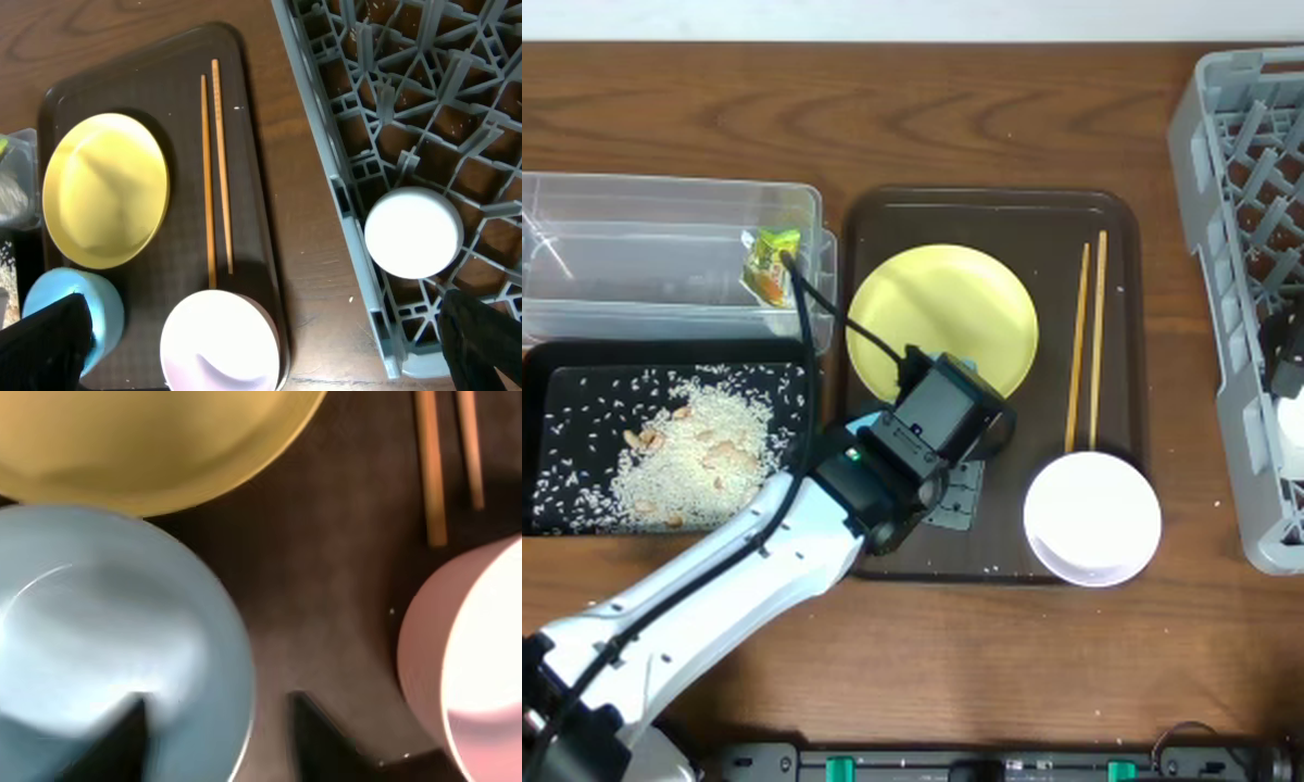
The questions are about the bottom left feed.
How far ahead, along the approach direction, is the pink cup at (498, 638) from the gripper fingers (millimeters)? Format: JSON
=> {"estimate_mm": 72}
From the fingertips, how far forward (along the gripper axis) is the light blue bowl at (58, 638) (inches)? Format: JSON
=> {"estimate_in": 2.1}
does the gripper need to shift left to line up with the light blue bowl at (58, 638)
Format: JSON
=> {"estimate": true}
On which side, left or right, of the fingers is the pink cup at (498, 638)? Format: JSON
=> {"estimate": "right"}
